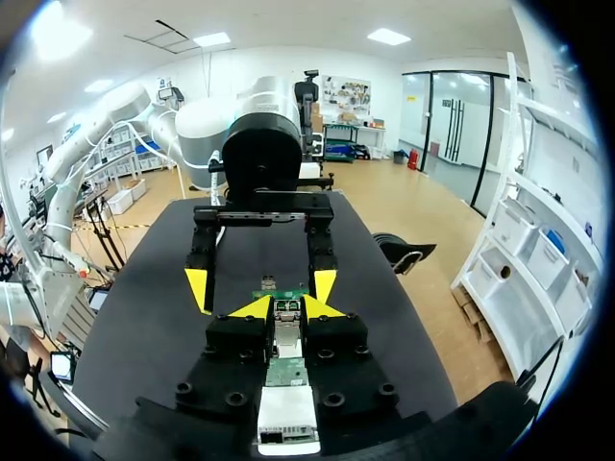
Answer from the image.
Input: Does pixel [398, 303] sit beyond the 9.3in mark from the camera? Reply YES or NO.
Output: YES.
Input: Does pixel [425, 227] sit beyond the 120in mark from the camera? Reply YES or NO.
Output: NO.
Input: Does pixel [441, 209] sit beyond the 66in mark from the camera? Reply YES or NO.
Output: YES.
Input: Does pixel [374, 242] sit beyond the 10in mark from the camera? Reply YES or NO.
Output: YES.
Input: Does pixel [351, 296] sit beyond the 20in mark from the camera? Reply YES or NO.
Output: NO.
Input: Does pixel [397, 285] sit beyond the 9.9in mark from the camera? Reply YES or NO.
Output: YES.
